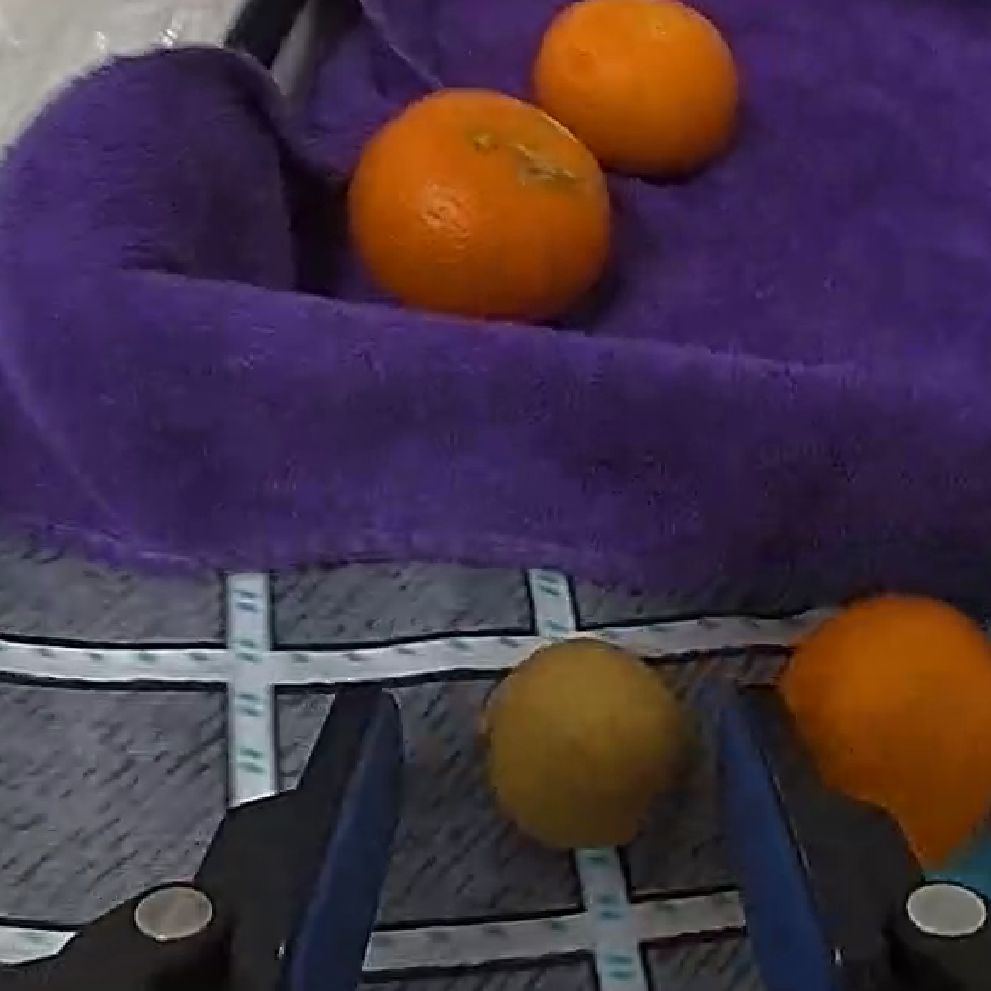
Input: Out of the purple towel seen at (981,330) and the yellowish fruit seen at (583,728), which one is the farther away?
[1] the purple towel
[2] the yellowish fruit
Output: 1
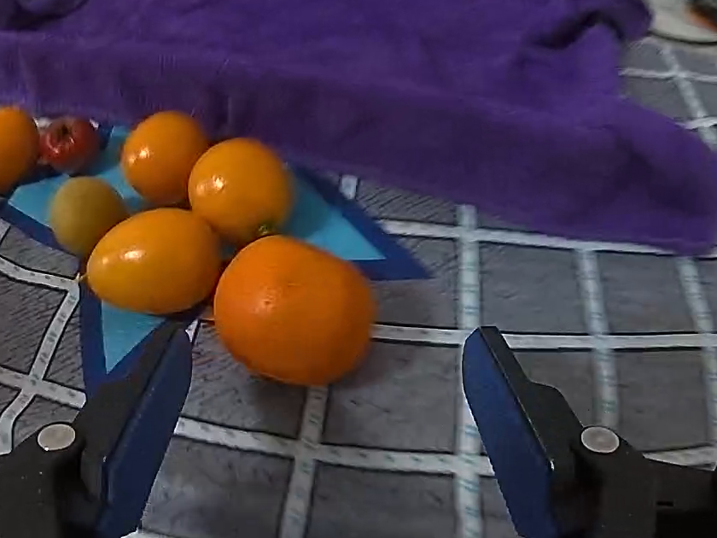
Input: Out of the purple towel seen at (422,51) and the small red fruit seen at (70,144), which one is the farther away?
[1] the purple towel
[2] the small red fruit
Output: 1
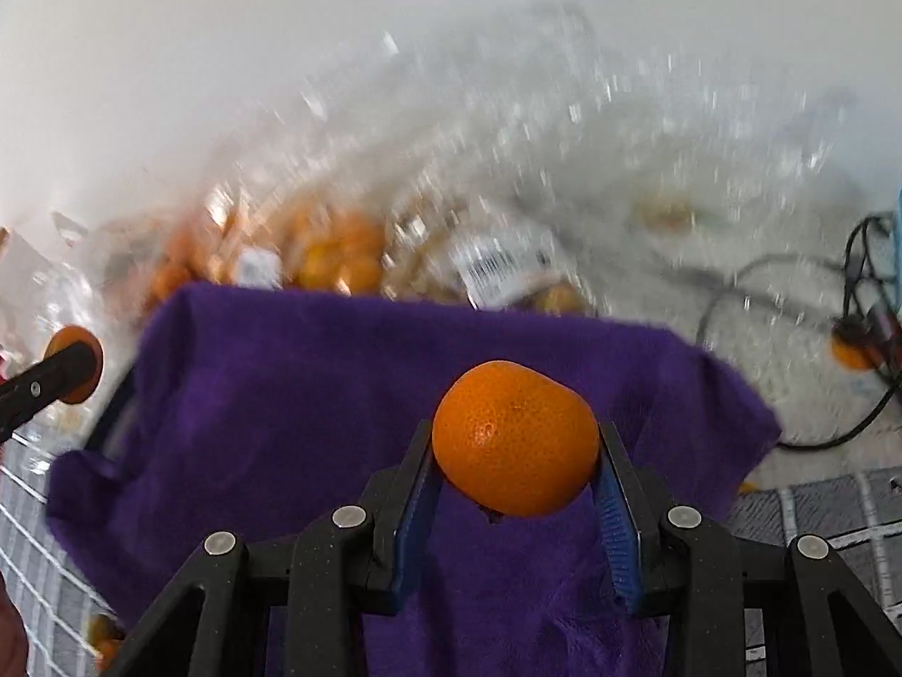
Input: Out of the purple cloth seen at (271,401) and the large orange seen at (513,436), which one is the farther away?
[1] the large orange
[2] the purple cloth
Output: 2
